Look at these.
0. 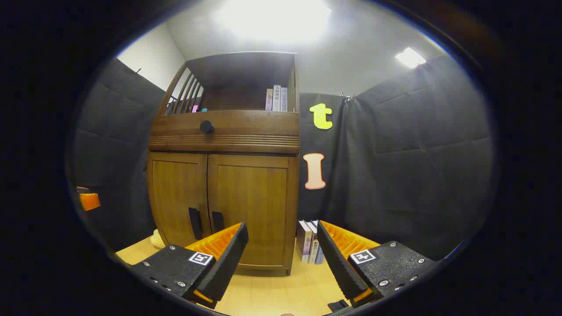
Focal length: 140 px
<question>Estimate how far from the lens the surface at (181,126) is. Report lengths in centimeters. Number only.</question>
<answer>36.8</answer>
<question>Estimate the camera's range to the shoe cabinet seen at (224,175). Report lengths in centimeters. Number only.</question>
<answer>37.9</answer>
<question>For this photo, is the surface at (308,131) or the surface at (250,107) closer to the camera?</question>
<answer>surface at (250,107)</answer>
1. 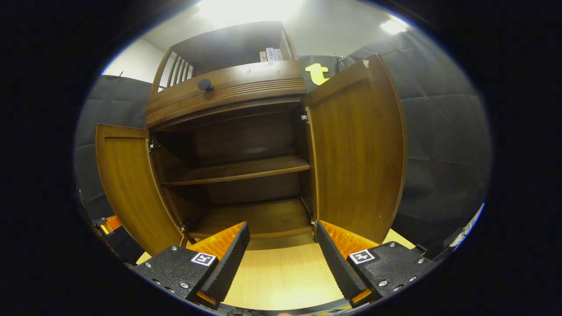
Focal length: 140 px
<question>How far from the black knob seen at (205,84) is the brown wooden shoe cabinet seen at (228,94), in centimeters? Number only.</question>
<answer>7.3</answer>
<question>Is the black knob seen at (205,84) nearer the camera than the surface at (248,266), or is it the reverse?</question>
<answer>black knob seen at (205,84)</answer>
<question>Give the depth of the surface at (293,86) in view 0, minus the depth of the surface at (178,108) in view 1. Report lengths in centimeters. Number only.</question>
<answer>15.9</answer>
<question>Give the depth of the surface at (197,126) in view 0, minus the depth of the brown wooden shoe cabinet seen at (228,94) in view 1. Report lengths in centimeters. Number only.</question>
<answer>6.8</answer>
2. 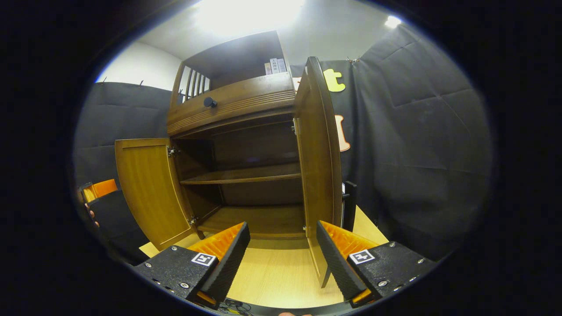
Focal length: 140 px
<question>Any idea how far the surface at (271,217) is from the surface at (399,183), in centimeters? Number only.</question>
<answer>71.5</answer>
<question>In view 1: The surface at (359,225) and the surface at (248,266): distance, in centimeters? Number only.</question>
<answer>41.5</answer>
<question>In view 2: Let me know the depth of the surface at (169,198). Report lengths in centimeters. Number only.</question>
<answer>43.2</answer>
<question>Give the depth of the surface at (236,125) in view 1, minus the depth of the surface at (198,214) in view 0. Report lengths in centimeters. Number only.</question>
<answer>32.3</answer>
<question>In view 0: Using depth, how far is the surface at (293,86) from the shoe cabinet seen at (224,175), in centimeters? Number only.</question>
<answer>43.3</answer>
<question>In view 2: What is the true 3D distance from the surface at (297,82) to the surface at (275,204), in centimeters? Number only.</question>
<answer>96.3</answer>
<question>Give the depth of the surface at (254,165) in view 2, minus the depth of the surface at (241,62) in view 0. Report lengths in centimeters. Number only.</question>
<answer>28.5</answer>
